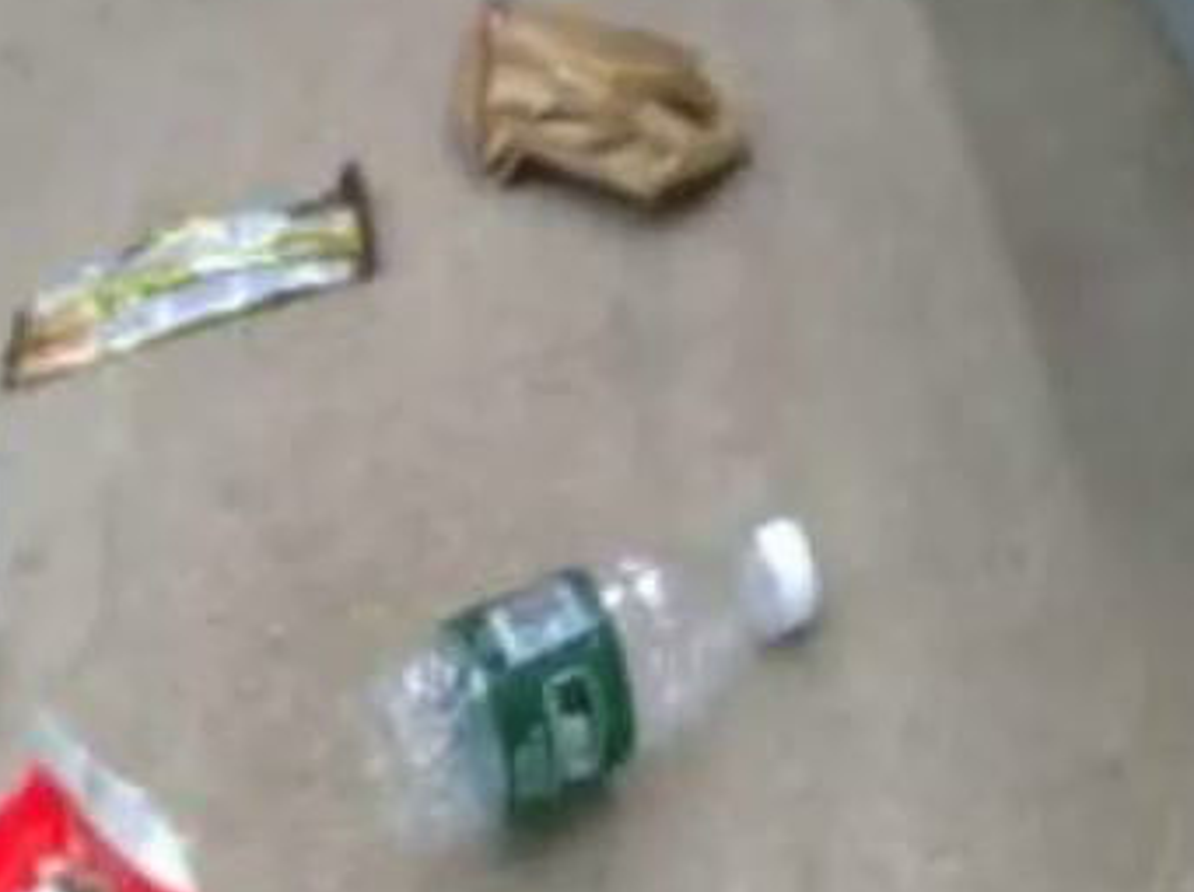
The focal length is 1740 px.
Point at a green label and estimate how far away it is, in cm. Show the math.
Location: (547, 652)
Endpoints: (490, 715), (626, 669)
Apparent size = √((626 − 490)² + (715 − 669)²) = 144 px
Actual size ≈ 5.0 cm
Distance = focal length × actual size ÷ apparent size = 1740 × 5.0 ÷ 144 = 60.4 cm
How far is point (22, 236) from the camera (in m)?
1.013
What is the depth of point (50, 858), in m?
0.613
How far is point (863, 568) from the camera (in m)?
0.700
